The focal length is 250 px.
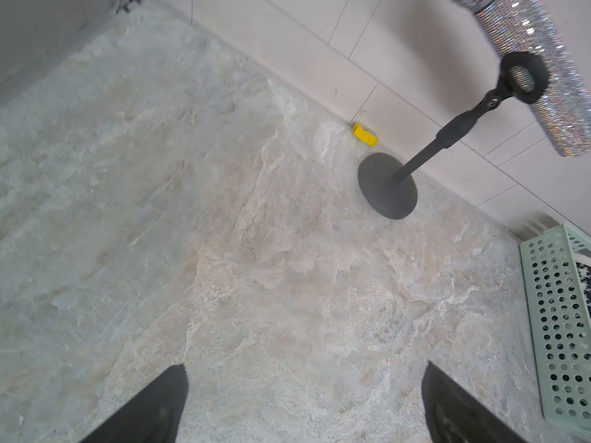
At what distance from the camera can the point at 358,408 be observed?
25.7 cm

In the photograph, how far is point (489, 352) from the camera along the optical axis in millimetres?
351

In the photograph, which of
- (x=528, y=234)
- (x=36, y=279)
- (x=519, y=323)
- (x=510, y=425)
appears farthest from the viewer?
(x=528, y=234)

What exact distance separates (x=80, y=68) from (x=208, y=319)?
29.8cm

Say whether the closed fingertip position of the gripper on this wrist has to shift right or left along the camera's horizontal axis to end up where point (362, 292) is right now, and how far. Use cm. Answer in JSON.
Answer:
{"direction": "right", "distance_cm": 8.2}

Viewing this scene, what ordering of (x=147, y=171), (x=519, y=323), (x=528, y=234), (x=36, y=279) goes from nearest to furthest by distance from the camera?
(x=36, y=279)
(x=147, y=171)
(x=519, y=323)
(x=528, y=234)

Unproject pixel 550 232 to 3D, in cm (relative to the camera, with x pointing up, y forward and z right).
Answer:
(-1.9, 43.7, 47.6)

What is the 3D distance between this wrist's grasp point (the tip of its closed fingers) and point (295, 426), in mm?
189

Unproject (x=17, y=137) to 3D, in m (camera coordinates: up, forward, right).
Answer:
(0.073, 0.246, -0.258)

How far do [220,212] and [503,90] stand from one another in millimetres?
322

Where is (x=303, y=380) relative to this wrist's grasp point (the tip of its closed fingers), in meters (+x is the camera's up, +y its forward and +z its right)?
(-0.099, 0.155, 0.003)

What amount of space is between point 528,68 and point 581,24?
0.152m

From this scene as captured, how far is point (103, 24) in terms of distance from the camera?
32.9cm

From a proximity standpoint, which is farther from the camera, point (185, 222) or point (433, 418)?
point (185, 222)

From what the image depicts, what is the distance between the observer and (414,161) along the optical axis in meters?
0.357

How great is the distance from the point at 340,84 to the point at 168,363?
1.382 feet

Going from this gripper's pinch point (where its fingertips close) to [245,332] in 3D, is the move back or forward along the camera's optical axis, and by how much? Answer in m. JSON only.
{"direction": "forward", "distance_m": 0.154}

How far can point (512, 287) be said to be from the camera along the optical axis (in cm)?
42.4

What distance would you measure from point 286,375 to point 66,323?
0.630ft

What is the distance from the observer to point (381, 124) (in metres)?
0.440

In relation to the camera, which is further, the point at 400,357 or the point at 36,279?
the point at 400,357

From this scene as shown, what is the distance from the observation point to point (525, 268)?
447 mm

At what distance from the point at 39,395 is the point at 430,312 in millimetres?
408

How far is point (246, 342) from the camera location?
0.802ft

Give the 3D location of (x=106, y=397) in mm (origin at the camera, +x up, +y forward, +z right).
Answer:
(-128, 196, -147)

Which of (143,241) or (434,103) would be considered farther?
(434,103)

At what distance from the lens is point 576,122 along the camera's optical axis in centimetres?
22.6
